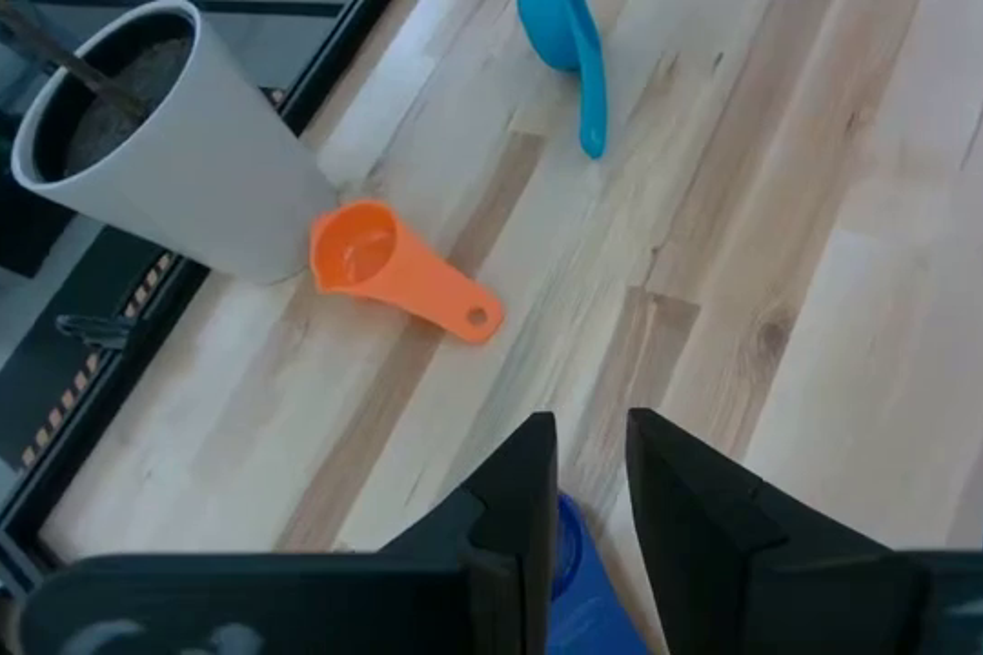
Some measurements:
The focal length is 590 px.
<question>Shifting my gaze from the orange cup at column 366, row 248 to the light blue cup at column 568, row 35 in this shot, do my eyes move left or right?</question>
<answer>right</answer>
<question>If the robot exchanged the positions of the light blue cup at column 568, row 35 and the orange cup at column 366, row 248, would the orange cup at column 366, row 248 appear on the right or left of the light blue cup at column 568, row 35?</question>
<answer>right</answer>
<question>With image rows numbered from the top starting at zero, is the row number of the light blue cup at column 568, row 35 larger than that of the orange cup at column 366, row 248?</question>
<answer>no</answer>
